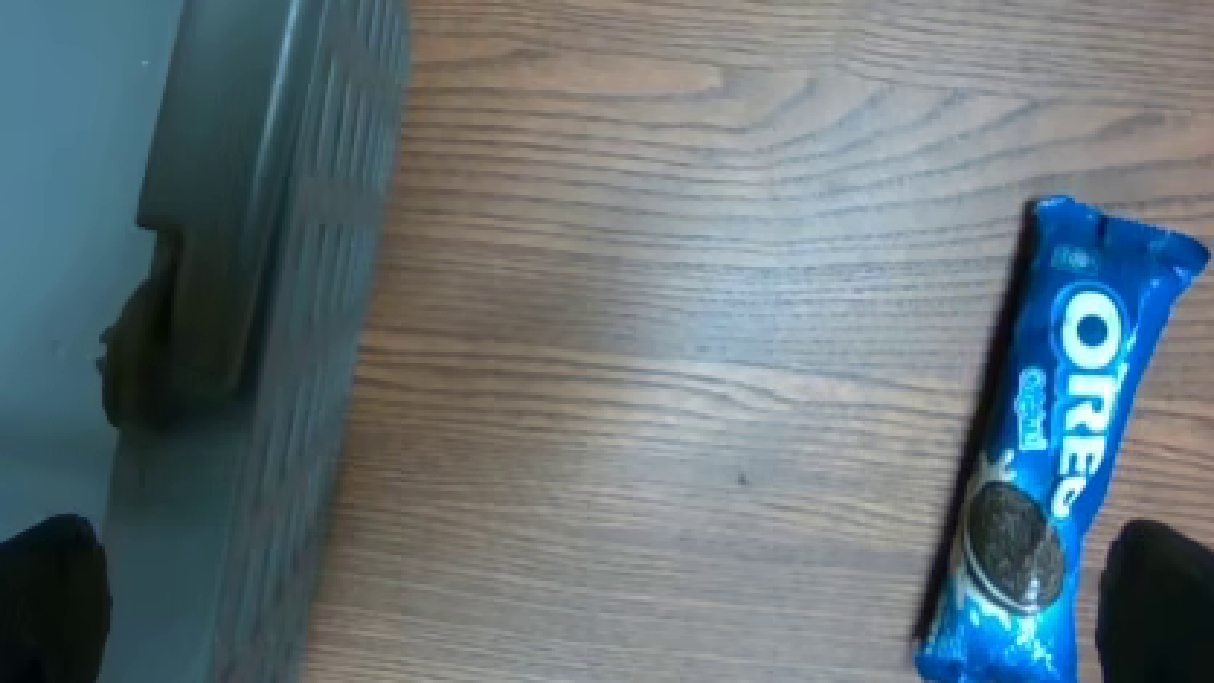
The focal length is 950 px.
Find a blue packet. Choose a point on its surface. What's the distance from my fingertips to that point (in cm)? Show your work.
Where the fingertips would meet: at (583, 572), depth ≈ 9.5 cm
Blue packet: at (1113, 268), depth ≈ 36.4 cm
Forward = object depth − fingertip depth = 36.4 − 9.5 = 26.9 cm
Right of the fingertips ≈ 20.3 cm
Down from the fingertips ≈ -2.2 cm
Distance = √(forward² + right² + down²) = √(26.9² + 20.3² + (-2.2)²) = 33.8 cm
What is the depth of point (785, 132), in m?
0.40
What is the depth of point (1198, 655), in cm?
7.4
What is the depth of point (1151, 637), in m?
0.08
